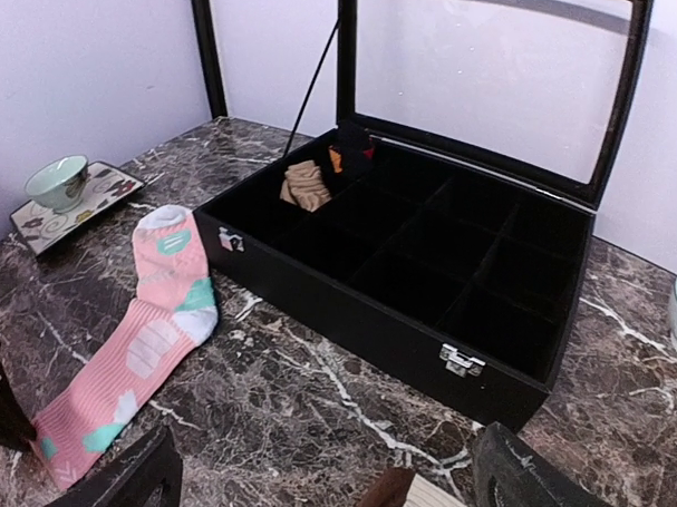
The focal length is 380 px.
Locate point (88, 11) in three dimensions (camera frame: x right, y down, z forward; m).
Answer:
(-0.449, -0.444, 0.494)

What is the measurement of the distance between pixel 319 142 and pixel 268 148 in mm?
194

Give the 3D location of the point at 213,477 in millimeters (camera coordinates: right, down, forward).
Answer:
(-91, 165, 238)

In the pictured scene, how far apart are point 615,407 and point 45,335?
58.0 centimetres

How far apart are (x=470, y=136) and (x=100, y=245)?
1.663 feet

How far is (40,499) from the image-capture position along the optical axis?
201 mm

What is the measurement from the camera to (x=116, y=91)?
61.8 centimetres

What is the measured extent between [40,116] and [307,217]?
21.86 inches

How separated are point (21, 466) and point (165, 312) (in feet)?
0.69

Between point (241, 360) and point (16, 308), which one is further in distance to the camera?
point (16, 308)

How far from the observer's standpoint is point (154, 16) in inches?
23.89

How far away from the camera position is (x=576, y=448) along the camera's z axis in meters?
0.24

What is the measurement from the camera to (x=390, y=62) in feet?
1.50

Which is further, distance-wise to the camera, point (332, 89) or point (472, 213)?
point (332, 89)

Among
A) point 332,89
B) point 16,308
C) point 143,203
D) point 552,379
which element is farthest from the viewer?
point 332,89

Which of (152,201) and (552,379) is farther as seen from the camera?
(152,201)

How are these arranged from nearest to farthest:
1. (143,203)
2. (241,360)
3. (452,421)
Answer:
(452,421)
(241,360)
(143,203)

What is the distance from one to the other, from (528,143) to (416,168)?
14.0 cm

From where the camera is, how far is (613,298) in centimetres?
35.4

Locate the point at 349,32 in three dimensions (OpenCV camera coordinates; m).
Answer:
(0.016, -0.285, 0.438)

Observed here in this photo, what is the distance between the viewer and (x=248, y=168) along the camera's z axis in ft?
1.94

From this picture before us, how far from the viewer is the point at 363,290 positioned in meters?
0.33

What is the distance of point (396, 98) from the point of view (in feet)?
1.58
